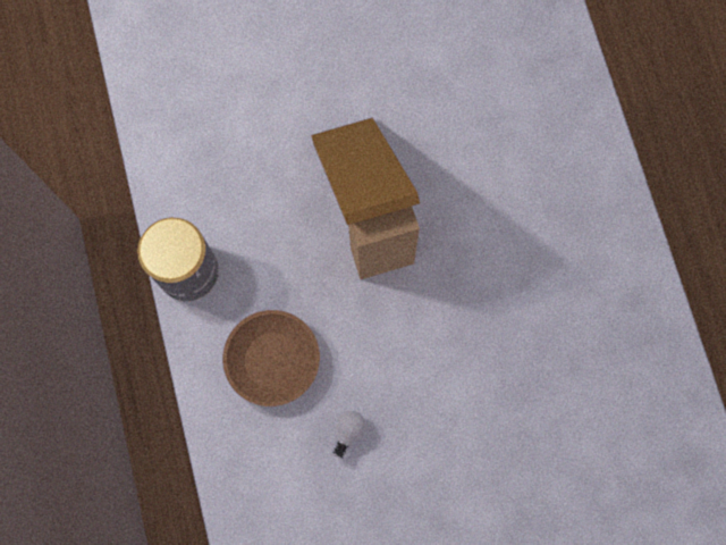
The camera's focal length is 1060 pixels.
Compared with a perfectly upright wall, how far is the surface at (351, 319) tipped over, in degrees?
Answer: 90°
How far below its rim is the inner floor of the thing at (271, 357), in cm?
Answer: 2 cm
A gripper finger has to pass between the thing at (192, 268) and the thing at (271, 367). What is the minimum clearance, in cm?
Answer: 6 cm
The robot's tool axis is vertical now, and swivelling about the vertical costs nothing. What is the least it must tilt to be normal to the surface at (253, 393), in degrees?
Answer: 51°
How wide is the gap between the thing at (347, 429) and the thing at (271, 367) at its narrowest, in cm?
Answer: 5 cm
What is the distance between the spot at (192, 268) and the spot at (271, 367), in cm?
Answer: 16 cm
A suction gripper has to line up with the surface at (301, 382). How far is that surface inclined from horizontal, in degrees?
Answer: 49°
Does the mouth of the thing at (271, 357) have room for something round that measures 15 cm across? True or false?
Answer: false
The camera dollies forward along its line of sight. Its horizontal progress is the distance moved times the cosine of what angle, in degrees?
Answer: 77°
